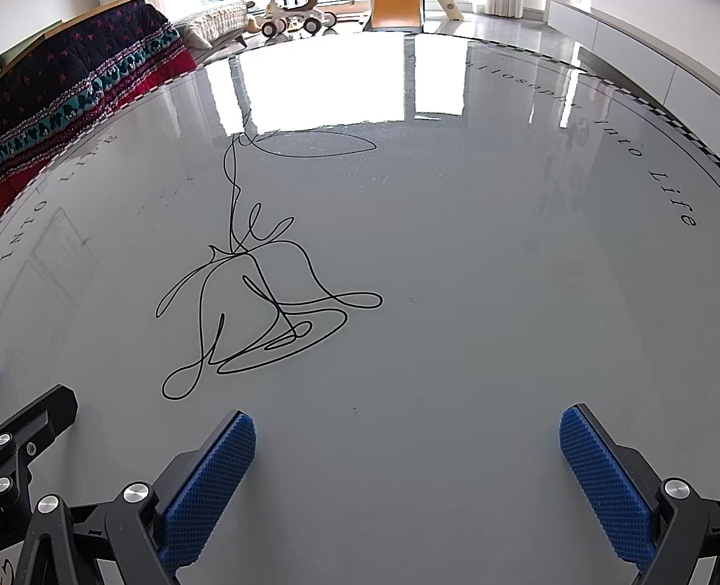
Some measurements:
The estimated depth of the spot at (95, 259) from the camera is 172 millimeters.
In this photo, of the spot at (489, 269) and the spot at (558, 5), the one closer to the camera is the spot at (489, 269).
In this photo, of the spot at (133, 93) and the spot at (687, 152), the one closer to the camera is the spot at (687, 152).
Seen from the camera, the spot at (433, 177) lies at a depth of 174 millimeters.
